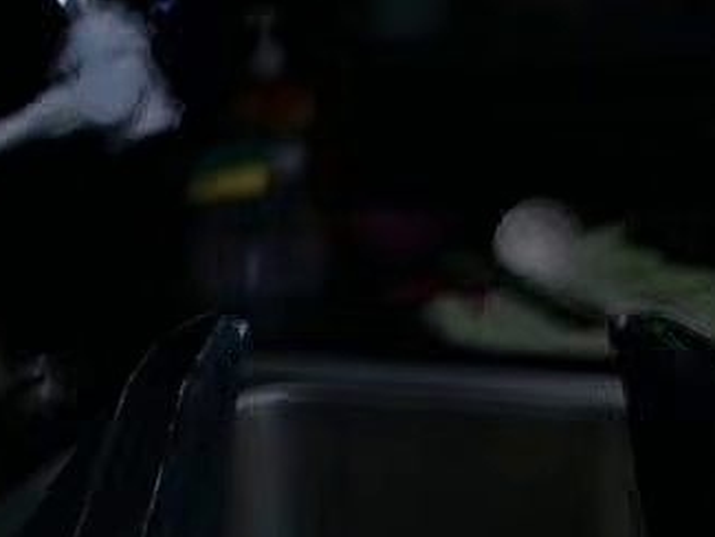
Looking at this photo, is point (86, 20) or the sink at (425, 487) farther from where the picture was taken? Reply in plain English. Checking point (86, 20) against the sink at (425, 487), the farther from the camera turns out to be the sink at (425, 487).
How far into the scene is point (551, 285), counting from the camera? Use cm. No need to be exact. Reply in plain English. The distance between the lens and point (551, 285) is 73 centimeters.
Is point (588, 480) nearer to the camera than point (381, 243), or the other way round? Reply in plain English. Point (381, 243) and point (588, 480) differ in depth, and the closer of them is point (588, 480).
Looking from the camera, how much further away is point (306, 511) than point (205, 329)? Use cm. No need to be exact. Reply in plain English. The depth gap between point (205, 329) and the farther point (306, 511) is 57 centimeters.
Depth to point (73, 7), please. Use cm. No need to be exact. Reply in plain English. Point (73, 7) lies at roughly 40 centimeters from the camera.
